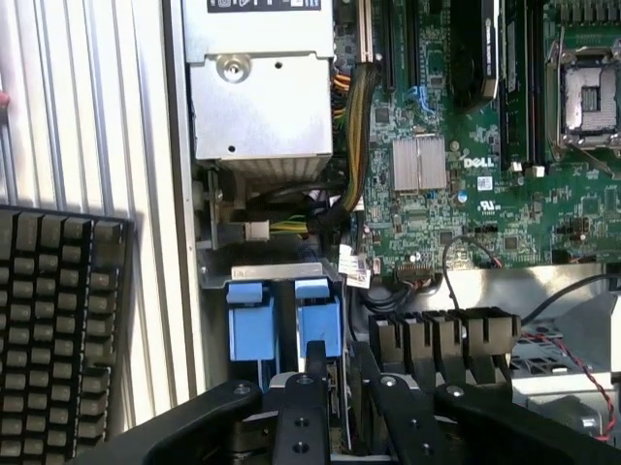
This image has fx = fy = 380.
Measure how far the drive-bay clips at (255, 325) and the motherboard at (465, 194) are from each other.
8.8in

Which lies at a shorter distance from the camera: the motherboard at (465, 194) or the drive-bay clips at (255, 325)?
the drive-bay clips

Give the depth of the spot at pixel (126, 39) relative to the camera.
12.9in

At what distance from the camera does the spot at pixel (499, 446) appear?
3.4in

how far away is the spot at pixel (126, 39) from the spot at pixel (215, 154)
9.3in

How far is the spot at pixel (136, 53) from me, looking through this camera?
13.0in

Need to know the nearer one: the spot at pixel (498, 219) or the spot at pixel (215, 154).
the spot at pixel (215, 154)

